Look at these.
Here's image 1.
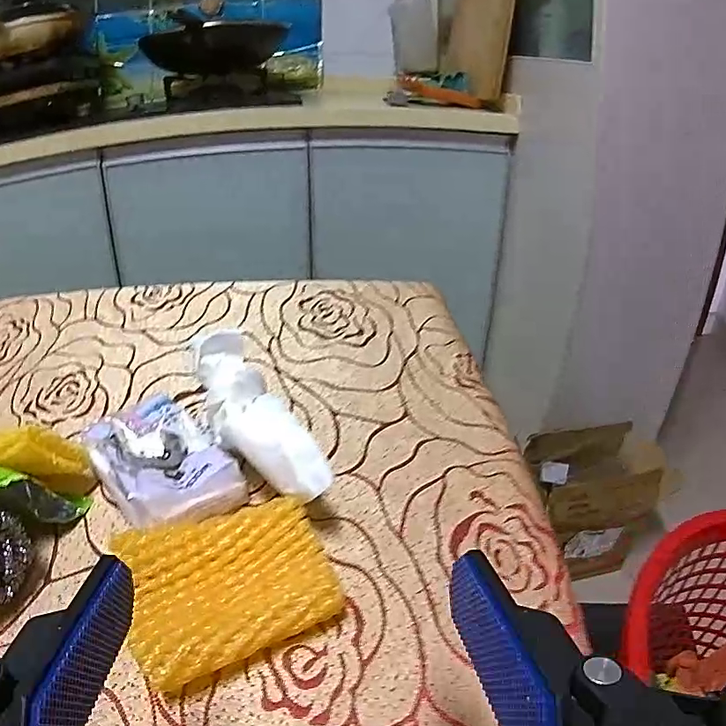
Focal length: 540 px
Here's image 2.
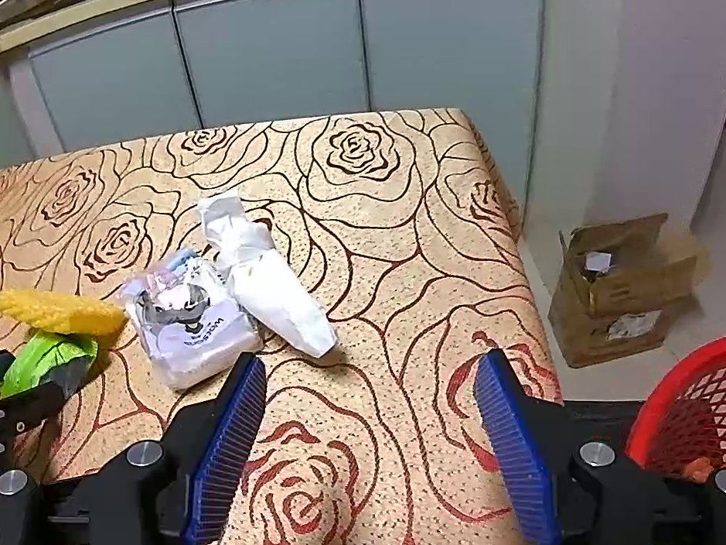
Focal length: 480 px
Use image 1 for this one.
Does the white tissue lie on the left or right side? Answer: left
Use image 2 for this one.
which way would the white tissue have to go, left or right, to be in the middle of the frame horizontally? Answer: right
